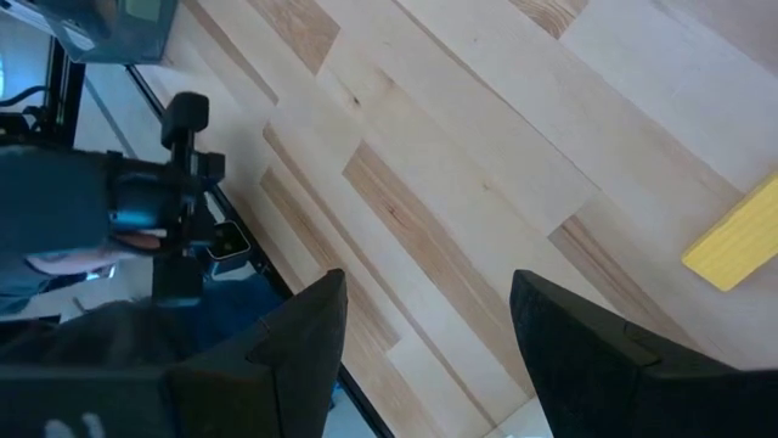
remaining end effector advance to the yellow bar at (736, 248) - 3.0 inches
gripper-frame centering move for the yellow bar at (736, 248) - right by 6.1 inches and down by 0.9 inches
